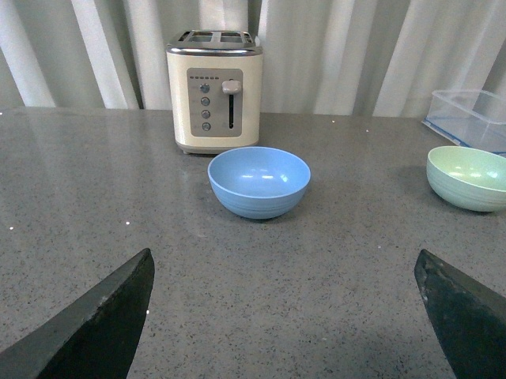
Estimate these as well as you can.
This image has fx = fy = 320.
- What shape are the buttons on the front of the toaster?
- Round
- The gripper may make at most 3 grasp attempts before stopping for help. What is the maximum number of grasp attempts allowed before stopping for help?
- 3 attempts
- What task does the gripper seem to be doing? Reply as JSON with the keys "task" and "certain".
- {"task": "possibly reaching for or moving a bowl on the table", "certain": false}
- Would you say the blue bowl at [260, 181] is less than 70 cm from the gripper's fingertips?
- yes
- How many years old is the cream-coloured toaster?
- Can't tell from the photo
